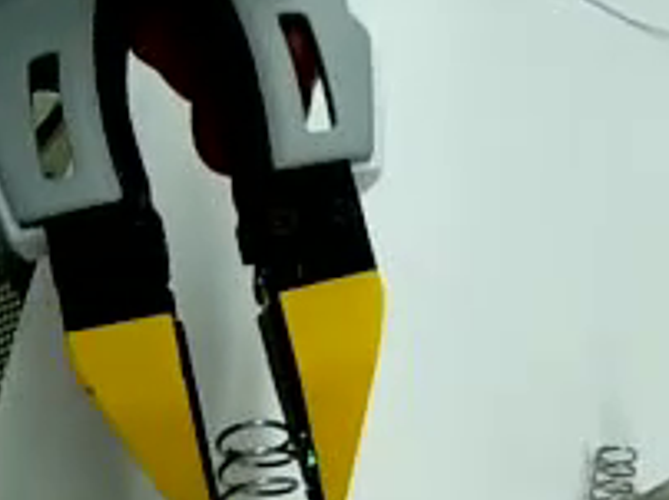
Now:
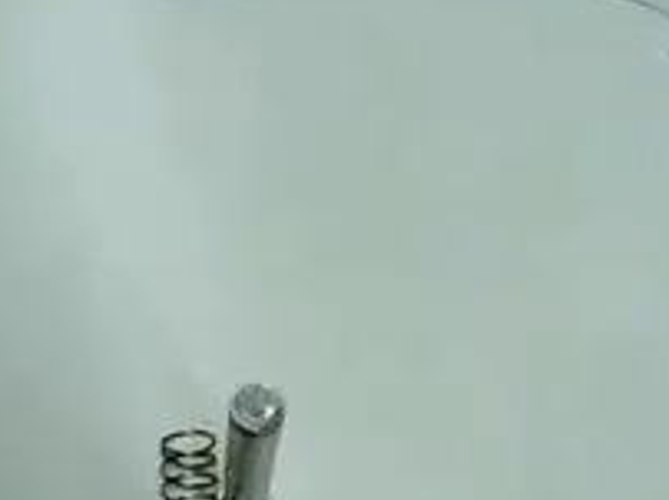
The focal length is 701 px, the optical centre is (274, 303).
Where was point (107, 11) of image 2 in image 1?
[561, 28]
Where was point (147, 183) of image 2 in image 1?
[604, 220]
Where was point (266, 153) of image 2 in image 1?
out of view
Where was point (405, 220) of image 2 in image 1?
out of view
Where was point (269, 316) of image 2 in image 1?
out of view
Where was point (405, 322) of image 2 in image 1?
out of view
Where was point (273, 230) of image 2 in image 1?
out of view
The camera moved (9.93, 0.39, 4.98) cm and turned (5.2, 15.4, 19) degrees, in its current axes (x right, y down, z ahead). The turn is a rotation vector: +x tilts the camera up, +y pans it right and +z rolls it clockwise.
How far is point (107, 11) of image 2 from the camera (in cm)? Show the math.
In image 1: (561, 28)
Lens distortion: too large to triangulate
Depth by eye: about 34.6 cm
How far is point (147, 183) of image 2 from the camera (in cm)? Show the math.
In image 1: (604, 220)
Lens distortion: too large to triangulate
Depth by eye: about 26.3 cm
